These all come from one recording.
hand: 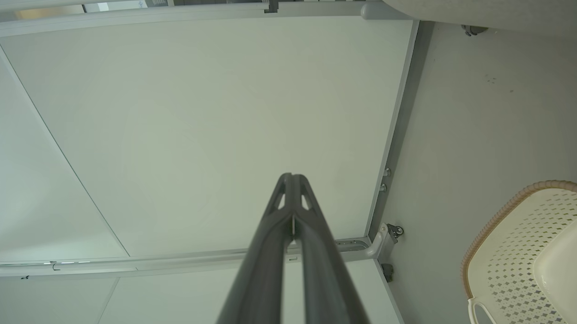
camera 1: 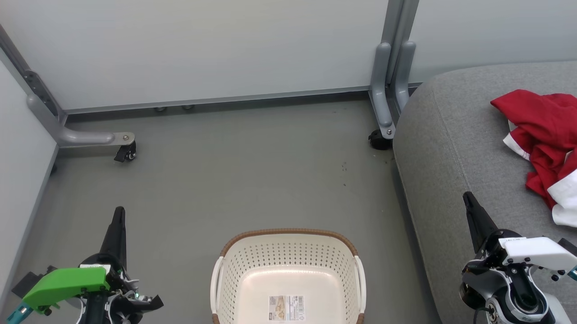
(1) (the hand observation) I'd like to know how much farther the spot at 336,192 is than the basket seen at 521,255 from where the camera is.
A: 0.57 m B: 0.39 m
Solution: A
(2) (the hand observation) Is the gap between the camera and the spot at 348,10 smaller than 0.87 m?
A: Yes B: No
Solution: A
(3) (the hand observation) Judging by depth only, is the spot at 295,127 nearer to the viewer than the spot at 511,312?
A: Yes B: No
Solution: B
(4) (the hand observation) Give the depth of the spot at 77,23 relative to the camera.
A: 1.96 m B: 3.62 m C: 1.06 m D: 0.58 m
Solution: D
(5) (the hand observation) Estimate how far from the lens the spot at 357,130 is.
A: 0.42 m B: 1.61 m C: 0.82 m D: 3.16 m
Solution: C
